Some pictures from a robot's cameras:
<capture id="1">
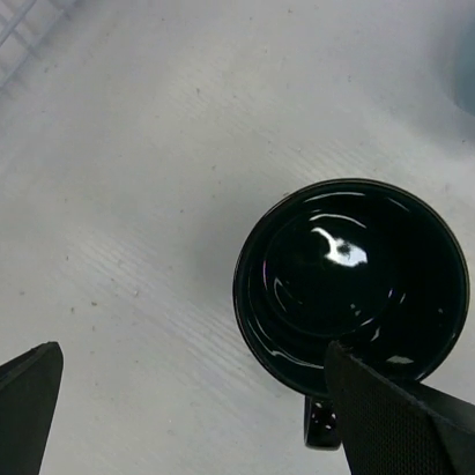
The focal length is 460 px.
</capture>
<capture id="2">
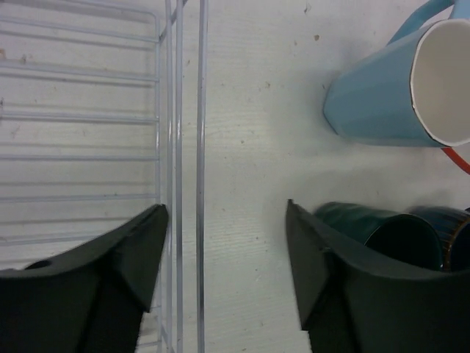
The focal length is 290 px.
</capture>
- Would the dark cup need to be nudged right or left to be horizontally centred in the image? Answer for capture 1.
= left
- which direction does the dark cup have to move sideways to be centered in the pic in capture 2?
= left
